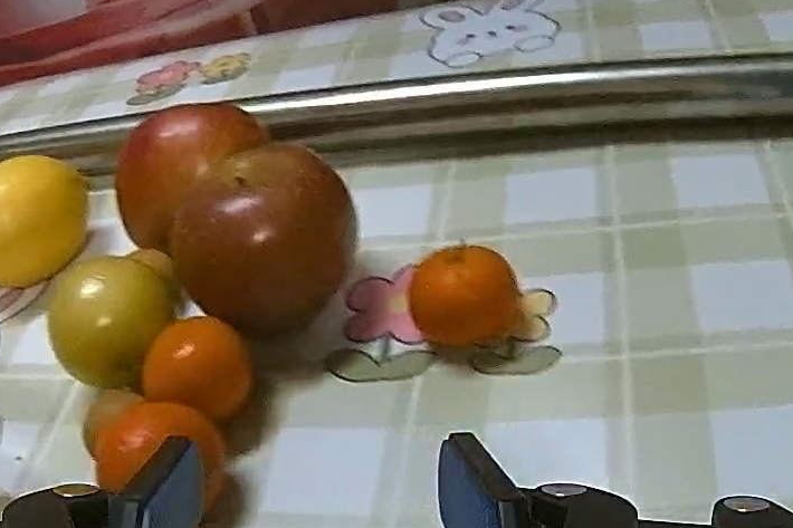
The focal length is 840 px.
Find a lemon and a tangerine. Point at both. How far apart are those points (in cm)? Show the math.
Lemon: pixel (20, 214), depth ~ 33.9 cm
Tangerine: pixel (467, 289), depth ~ 25.2 cm
Gap across the image ~ 17.5 cm
Depth gap = 33.9 - 25.2 = 8.7 cm
Straight-line distance = sqrt(gap across the image**2 + depth gap**2) = sqrt(17.5**2 + 8.7**2) = 19.5 cm
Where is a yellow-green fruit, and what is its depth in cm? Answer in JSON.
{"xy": [107, 305], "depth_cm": 27.3}
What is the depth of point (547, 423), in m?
0.23
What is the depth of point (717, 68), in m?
0.30
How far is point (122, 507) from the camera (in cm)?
10.4
